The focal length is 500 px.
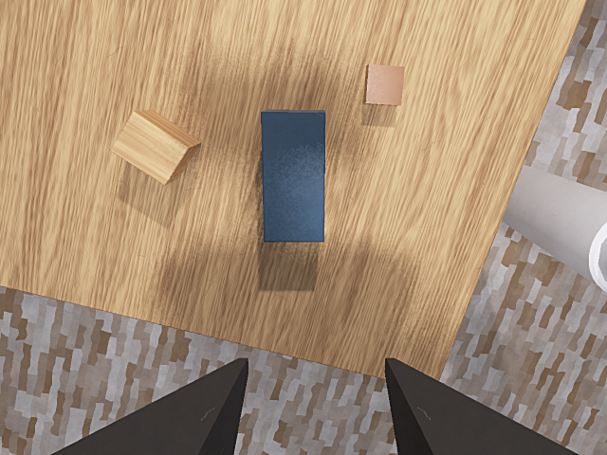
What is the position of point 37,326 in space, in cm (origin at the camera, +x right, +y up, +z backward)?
(-68.7, -25.7, -132.4)

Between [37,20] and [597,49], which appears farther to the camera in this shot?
[597,49]

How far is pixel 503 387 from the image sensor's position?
1.347m

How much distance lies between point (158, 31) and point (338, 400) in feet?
3.808

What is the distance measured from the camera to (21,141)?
45.3 centimetres

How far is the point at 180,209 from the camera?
0.466 m

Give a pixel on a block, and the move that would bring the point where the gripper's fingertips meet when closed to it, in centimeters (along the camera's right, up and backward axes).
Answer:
(293,174), offset (-1.1, 8.1, -25.1)

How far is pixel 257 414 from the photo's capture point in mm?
1382

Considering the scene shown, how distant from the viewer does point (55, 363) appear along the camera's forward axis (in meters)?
1.351

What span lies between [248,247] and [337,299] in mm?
101

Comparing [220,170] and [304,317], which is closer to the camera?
[220,170]

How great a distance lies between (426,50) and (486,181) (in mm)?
131

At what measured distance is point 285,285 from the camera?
48.4 cm

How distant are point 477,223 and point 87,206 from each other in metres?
0.364

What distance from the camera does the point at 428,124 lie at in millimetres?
441

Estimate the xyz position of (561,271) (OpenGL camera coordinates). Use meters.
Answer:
(0.675, -0.115, -1.256)

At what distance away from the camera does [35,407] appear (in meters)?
1.387
